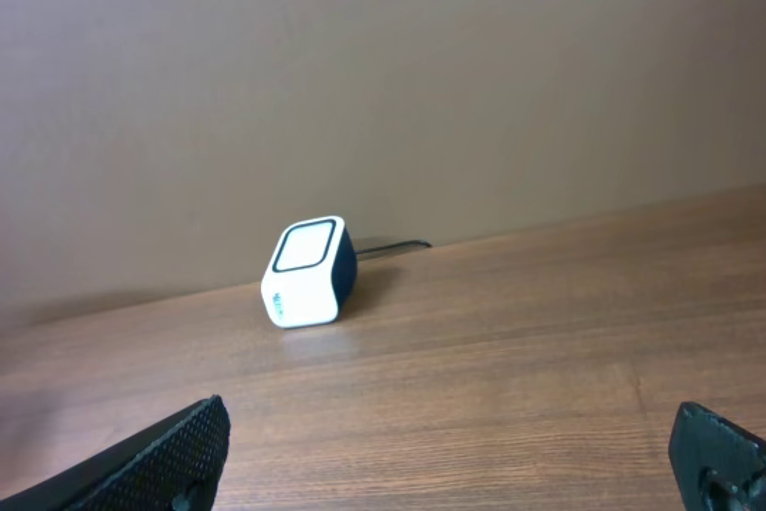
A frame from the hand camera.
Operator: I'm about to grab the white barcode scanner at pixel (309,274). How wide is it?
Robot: About 11.7 centimeters.
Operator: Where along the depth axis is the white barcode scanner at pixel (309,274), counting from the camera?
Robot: Maybe 51.1 centimeters.
